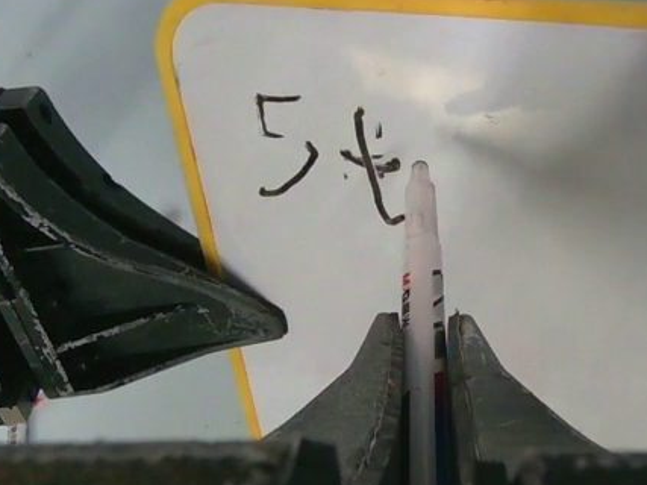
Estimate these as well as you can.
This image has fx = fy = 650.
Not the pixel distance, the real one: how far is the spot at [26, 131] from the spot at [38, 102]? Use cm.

roughly 1.3 centimetres

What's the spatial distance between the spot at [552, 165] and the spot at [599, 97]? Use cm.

roughly 2.5 centimetres

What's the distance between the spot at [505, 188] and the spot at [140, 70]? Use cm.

roughly 36.3 centimetres

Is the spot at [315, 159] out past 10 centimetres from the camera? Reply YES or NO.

YES

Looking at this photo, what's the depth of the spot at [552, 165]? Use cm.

roughly 18.8 centimetres

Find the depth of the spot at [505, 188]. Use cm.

roughly 19.8 centimetres

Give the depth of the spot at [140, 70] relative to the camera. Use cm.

roughly 49.3 centimetres

